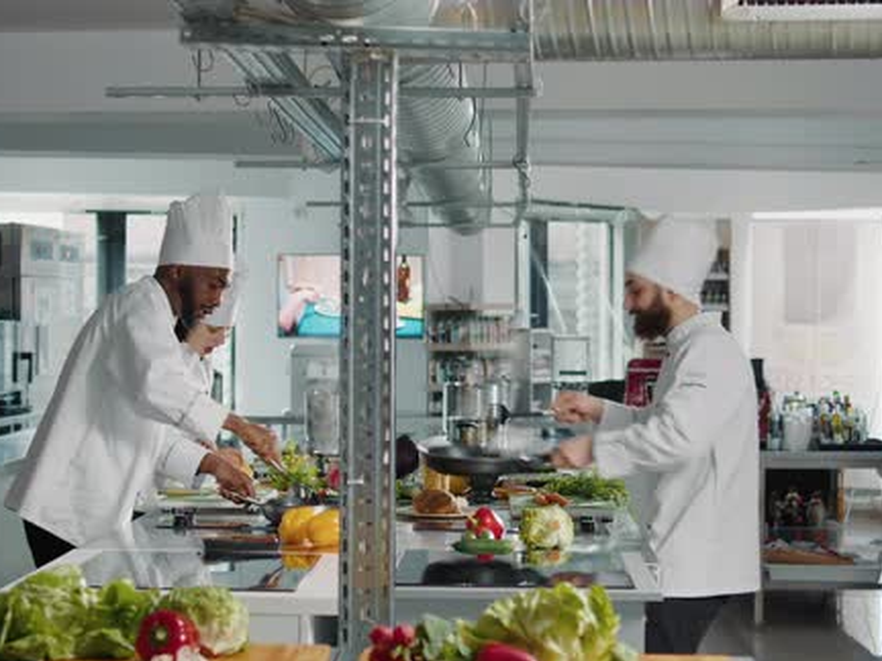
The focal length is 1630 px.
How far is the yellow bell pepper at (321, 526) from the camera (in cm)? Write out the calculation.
Endpoints: (324, 508), (324, 549)
Real size ≈ 10.0 cm
Apparent size = 549 − 508 = 41 px
Depth = focal length × real size / apparent size = 1630 × 10.0 / 41 = 397.6 cm
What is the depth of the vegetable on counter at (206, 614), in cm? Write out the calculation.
Endpoints: (174, 588), (239, 651)
Real size ≈ 15.2 cm
Apparent size = √((239 − 174)² + (651 − 588)²) = 91 px
Depth = focal length × real size / apparent size = 1630 × 15.2 / 91 = 272.3 cm
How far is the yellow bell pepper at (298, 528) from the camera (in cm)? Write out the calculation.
Endpoints: (308, 506), (284, 544)
Real size ≈ 11.2 cm
Apparent size = √((308 − 284)² + (544 − 506)²) = 45 px
Depth = focal length × real size / apparent size = 1630 × 11.2 / 45 = 405.7 cm
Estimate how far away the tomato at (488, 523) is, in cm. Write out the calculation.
Endpoints: (465, 525), (505, 525)
Real size ≈ 10.0 cm
Apparent size = 505 − 465 = 40 px
Depth = focal length × real size / apparent size = 1630 × 10.0 / 40 = 407.5 cm
